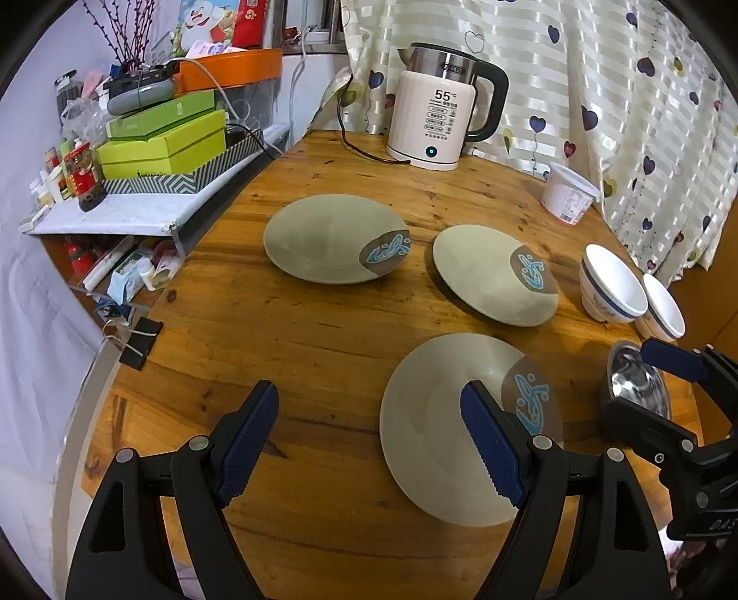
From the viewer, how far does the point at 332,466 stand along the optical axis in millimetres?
162

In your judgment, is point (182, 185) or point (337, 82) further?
point (337, 82)

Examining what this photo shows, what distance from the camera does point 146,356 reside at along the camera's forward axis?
0.611ft

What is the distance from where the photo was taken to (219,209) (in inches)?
16.78

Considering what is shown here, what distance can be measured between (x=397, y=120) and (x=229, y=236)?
363 millimetres

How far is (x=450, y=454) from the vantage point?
0.17 metres

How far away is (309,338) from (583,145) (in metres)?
0.79

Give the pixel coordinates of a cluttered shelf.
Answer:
(116, 217)

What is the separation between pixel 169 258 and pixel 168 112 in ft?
1.21

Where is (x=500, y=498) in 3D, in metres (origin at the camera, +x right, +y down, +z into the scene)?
(0.090, 0.127, 0.144)

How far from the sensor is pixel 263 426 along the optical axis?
0.09 meters

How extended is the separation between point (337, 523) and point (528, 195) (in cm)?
60.4

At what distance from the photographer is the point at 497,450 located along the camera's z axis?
0.08 m

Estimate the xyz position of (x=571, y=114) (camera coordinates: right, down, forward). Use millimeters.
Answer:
(520, -495, 443)

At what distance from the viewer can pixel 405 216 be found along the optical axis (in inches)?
13.56

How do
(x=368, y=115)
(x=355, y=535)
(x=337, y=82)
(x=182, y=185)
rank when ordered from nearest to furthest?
(x=355, y=535)
(x=182, y=185)
(x=337, y=82)
(x=368, y=115)

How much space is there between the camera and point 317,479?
155mm
